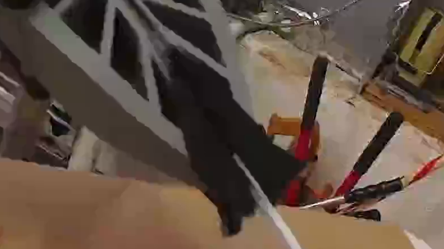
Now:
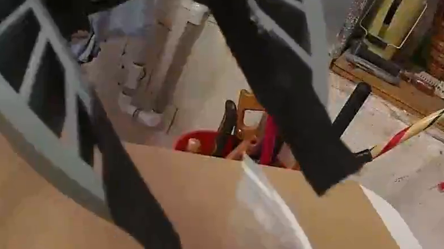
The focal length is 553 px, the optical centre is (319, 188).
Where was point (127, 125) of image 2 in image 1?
hidden
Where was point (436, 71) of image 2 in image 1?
out of view
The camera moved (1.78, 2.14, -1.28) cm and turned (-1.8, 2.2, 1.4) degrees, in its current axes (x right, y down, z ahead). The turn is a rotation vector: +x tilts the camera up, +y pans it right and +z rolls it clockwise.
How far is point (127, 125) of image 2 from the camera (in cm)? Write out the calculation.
Match in image 1: hidden, so can't triangulate
Estimated depth ~ 143.6 cm
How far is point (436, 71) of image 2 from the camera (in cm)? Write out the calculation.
Match in image 1: out of view, so can't triangulate
Estimated depth ~ 154.4 cm
